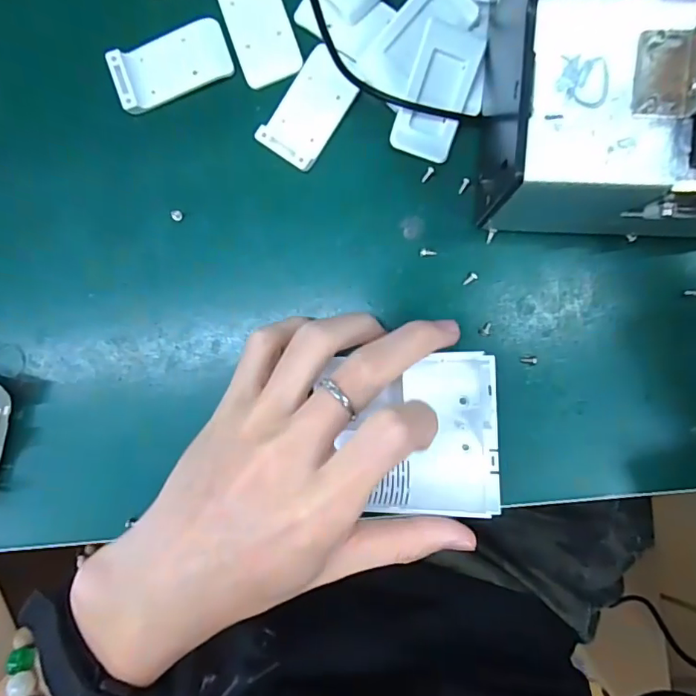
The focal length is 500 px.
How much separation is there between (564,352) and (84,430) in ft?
0.776

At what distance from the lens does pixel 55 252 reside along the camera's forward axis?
0.814 ft

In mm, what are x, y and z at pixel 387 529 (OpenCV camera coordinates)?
(17, 76, 208)

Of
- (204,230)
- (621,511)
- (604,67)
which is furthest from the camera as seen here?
(621,511)

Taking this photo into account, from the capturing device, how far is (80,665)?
7.45 inches

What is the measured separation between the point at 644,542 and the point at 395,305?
29.7 cm

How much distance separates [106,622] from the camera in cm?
19.5

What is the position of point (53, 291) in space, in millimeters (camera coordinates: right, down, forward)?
(-148, -28, 250)

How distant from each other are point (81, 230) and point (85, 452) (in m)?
0.111

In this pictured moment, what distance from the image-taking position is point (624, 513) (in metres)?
0.376

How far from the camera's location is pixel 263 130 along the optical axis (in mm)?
232

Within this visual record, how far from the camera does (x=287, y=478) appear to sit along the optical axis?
17.5 cm

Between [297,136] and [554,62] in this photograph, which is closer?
[554,62]

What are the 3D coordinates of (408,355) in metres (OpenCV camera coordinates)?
(0.024, 0.003, 0.194)

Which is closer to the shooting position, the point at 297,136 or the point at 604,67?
the point at 604,67

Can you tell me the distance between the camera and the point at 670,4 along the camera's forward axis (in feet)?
0.478

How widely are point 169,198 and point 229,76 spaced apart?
6.5 cm

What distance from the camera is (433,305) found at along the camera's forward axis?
0.236m

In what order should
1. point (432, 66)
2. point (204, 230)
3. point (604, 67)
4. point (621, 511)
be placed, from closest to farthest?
point (604, 67), point (432, 66), point (204, 230), point (621, 511)

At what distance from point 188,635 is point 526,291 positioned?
0.203m

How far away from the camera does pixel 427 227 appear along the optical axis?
23.4 cm

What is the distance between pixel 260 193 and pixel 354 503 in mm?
153
